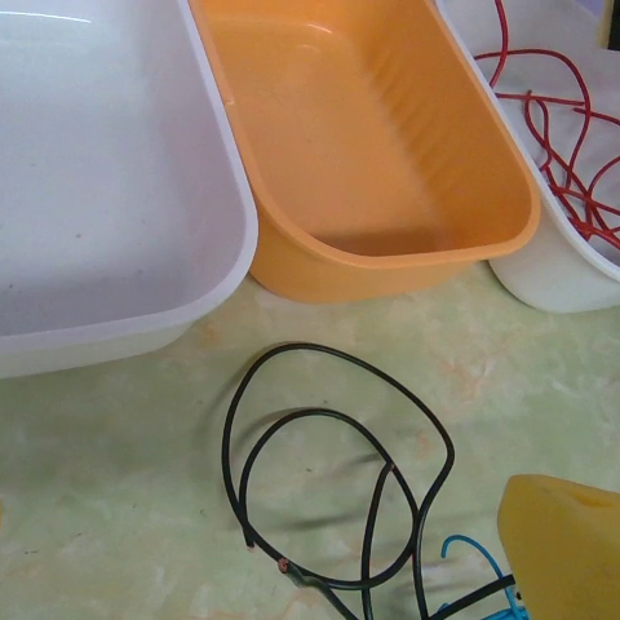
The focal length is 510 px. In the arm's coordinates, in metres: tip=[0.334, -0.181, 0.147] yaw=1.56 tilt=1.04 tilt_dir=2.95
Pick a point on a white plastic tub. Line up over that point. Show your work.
White plastic tub: pixel (41, 209)
Going straight down, the gripper lands at: (153, 530)
Gap right in the picture ≈ -0.071 m
Gap up in the picture ≈ 0.142 m
Picture right, in the arm's axes = (cos(yaw), sin(yaw)) = (cos(1.56), sin(1.56)) = (0.011, 1.000)
Picture up, in the arm's axes = (-sin(yaw), cos(yaw)) = (-1.000, 0.011)
Move = gap right × picture right + gap up × picture up = -0.071 × (0.011, 1.000) + 0.142 × (-1.000, 0.011) = (-0.143, -0.069) m
New position = tip + move = (0.334, -0.181) + (-0.143, -0.069) = (0.191, -0.250) m
Length of the move = √((-0.143)² + (-0.069)²) = 0.159 m
Lined up already (within 0.02 m)? 0.159 ≥ 0.02, so no
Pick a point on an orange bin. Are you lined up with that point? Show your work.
Orange bin: pixel (389, 175)
Going straight down, the gripper lands at: (153, 530)
Gap right in the picture ≈ 0.130 m
Gap up in the picture ≈ 0.216 m
Picture right, in the arm's axes = (cos(yaw), sin(yaw)) = (cos(1.56), sin(1.56)) = (0.011, 1.000)
Picture up, in the arm's axes = (-sin(yaw), cos(yaw)) = (-1.000, 0.011)
Move = gap right × picture right + gap up × picture up = 0.130 × (0.011, 1.000) + 0.216 × (-1.000, 0.011) = (-0.215, 0.132) m
New position = tip + move = (0.334, -0.181) + (-0.215, 0.132) = (0.119, -0.049) m
Length of the move = √((-0.215)² + 0.132²) = 0.252 m
Lined up (within 0.02 m)? 0.252 ≥ 0.02, so no
